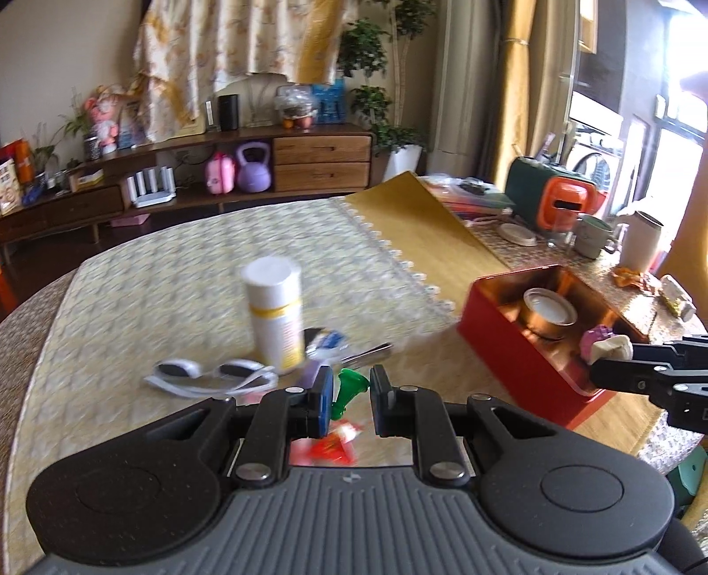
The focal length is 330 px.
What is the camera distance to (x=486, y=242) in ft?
1.879

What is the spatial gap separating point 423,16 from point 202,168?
1.505 m

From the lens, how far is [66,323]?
12.76 inches

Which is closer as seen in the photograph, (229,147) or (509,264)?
(509,264)

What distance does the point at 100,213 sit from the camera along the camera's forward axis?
1377mm

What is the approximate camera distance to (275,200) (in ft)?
5.413

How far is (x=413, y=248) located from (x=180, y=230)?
1.356 feet

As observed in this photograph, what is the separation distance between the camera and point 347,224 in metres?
0.581

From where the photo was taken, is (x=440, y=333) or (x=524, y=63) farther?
(x=524, y=63)

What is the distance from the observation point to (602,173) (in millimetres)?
1656

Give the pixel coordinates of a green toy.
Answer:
(348, 392)

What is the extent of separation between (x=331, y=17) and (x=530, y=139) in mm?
1254

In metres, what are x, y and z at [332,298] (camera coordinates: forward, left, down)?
(0.403, 0.021, 0.006)

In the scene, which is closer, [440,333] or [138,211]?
[440,333]

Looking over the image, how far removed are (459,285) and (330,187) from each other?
1.355m

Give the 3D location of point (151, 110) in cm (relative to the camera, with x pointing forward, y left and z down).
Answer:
(131.5, 105.2, -96.7)

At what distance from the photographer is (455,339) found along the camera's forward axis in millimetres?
353

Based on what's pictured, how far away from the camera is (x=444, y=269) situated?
0.477 metres
